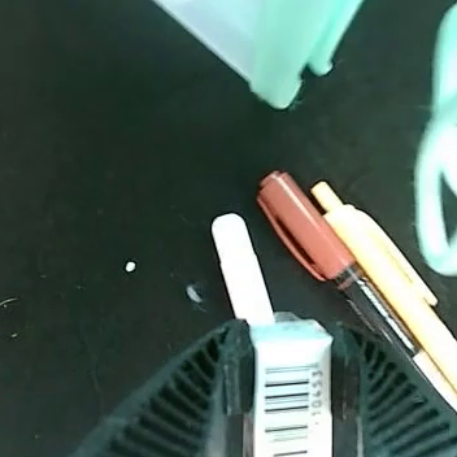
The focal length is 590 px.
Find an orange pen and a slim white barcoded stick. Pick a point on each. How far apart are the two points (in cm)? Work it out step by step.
Orange pen: pixel (447, 348), depth ~ 21.5 cm
Slim white barcoded stick: pixel (244, 271), depth ~ 21.1 cm
Difference in the image plane ~ 7.9 cm
Depth difference = 21.5 - 21.1 = 0.4 cm
Distance = sqrt(difference in the image plane**2 + depth difference**2) = sqrt(7.9**2 + 0.4**2) = 7.9 cm
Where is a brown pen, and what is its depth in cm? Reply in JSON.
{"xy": [304, 225], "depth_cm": 21.2}
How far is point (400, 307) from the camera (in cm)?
21.4
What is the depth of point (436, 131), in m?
0.247
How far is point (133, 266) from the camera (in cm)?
22.7
